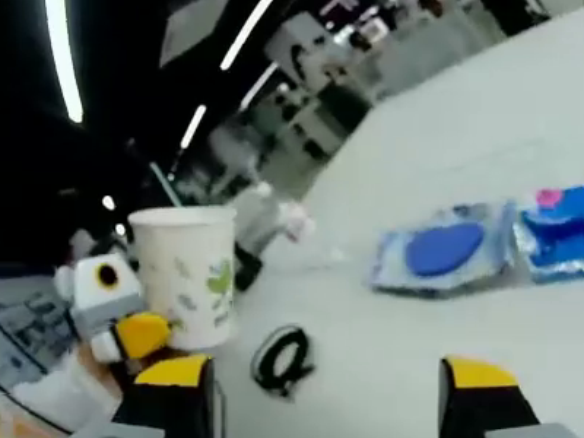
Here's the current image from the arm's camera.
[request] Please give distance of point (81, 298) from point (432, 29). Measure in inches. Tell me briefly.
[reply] The segment joining point (81, 298) and point (432, 29) has a length of 46.8 in.
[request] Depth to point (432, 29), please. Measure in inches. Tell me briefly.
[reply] The z-distance from the camera to point (432, 29) is 33.9 in.
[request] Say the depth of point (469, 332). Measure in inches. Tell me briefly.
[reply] The estimated depth of point (469, 332) from the camera is 9.2 in.
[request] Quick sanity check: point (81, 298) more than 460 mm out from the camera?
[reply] Nope.
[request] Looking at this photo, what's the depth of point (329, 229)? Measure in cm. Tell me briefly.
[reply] From the viewpoint of this photo, point (329, 229) is 64.5 cm away.
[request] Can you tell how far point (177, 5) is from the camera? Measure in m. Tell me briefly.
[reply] The distance between the lens and point (177, 5) is 2.449 m.
